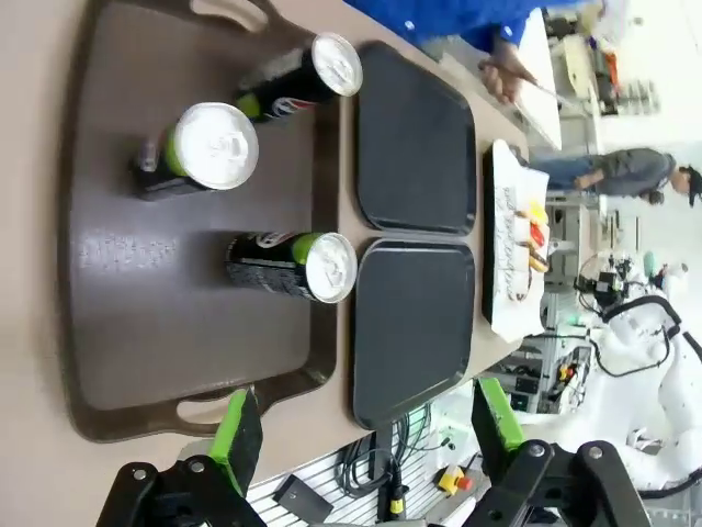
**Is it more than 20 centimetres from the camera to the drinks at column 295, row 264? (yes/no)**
Yes

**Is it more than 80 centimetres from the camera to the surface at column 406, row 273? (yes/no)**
No

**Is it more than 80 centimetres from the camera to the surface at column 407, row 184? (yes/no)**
No

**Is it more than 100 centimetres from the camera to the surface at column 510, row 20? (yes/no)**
No

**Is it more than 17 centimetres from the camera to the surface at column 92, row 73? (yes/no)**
Yes

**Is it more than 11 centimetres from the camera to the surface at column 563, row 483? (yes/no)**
No

